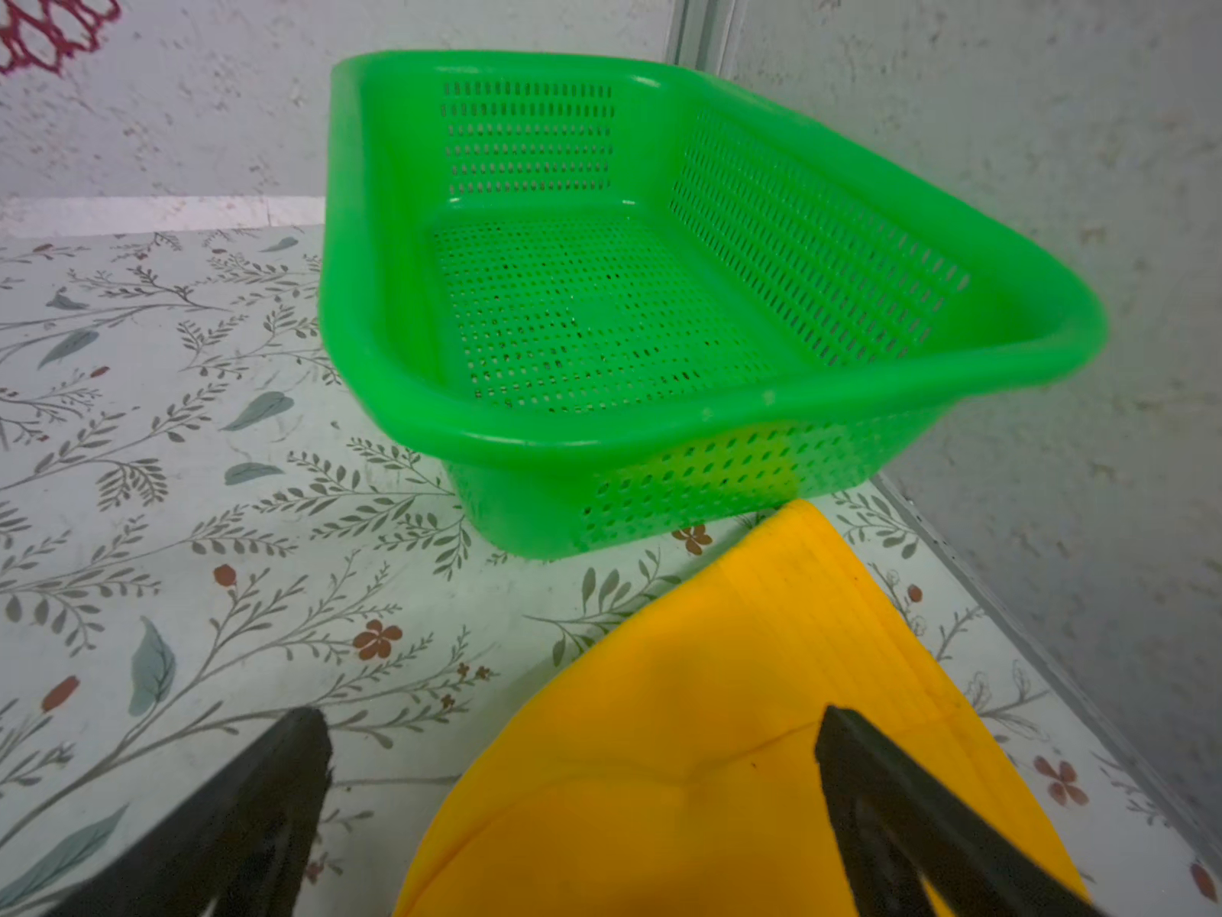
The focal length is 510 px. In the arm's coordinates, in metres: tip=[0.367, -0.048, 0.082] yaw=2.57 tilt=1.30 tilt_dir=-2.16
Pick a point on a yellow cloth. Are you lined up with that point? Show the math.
Yellow cloth: at (639, 800)
Going straight down, the gripper lands at: (566, 818)
Gap right in the picture ≈ 0.019 m
Gap up in the picture ≈ 0.005 m
Picture right, in the arm's axes = (cos(yaw), sin(yaw)) = (cos(2.57), sin(2.57)) = (-0.841, 0.541)
Picture up, in the arm's axes = (-sin(yaw), cos(yaw)) = (-0.541, -0.841)
Move = gap right × picture right + gap up × picture up = 0.019 × (-0.841, 0.541) + 0.005 × (-0.541, -0.841) = (-0.019, 0.006) m
Target = tip + move = (0.367, -0.048) + (-0.019, 0.006) = (0.348, -0.042) m
Distance to move = √((-0.019)² + 0.006²) = 0.01992 m
Lined up (within 0.02 m)? 0.01992 < 0.02, so yes
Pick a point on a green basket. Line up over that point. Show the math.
Green basket: at (654, 303)
Going straight down, the gripper lands at: (566, 818)
Gap right in the picture ≈ 0.055 m
Gap up in the picture ≈ 0.275 m
Picture right, in the arm's axes = (cos(yaw), sin(yaw)) = (cos(2.57), sin(2.57)) = (-0.841, 0.541)
Picture up, in the arm's axes = (-sin(yaw), cos(yaw)) = (-0.541, -0.841)
Move = gap right × picture right + gap up × picture up = 0.055 × (-0.841, 0.541) + 0.275 × (-0.541, -0.841) = (-0.195, -0.202) m
Target = tip + move = (0.367, -0.048) + (-0.195, -0.202) = (0.172, -0.250) m
Distance to move = √((-0.195)² + (-0.202)²) = 0.281 m
Lined up before moving (within 0.02 m)? 0.281 ≥ 0.02, so no
